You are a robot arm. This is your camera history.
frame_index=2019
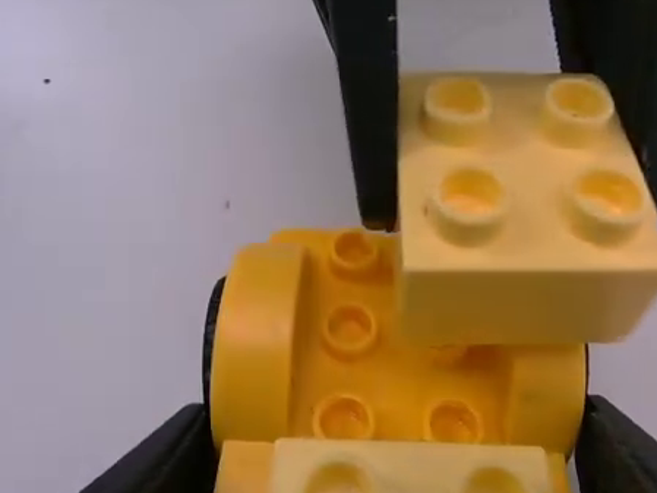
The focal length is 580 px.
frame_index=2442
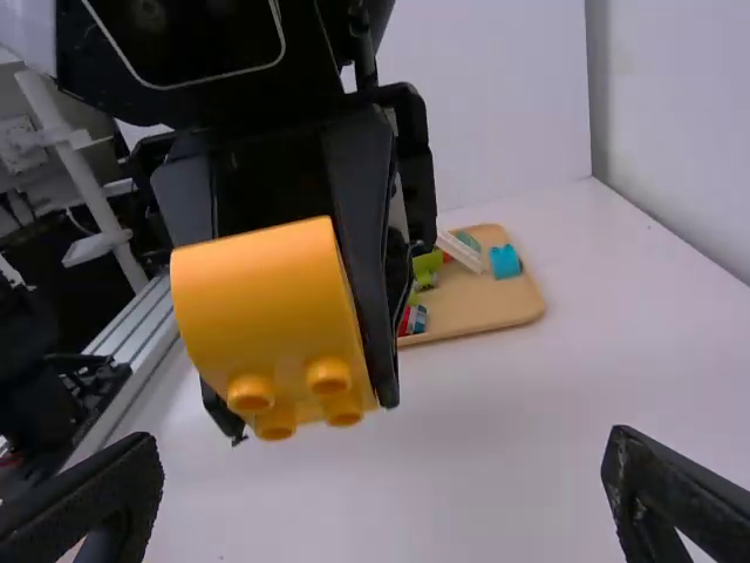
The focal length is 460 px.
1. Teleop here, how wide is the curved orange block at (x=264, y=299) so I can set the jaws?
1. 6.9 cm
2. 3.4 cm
2
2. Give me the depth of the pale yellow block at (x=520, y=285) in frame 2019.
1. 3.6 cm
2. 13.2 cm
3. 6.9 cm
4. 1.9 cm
3
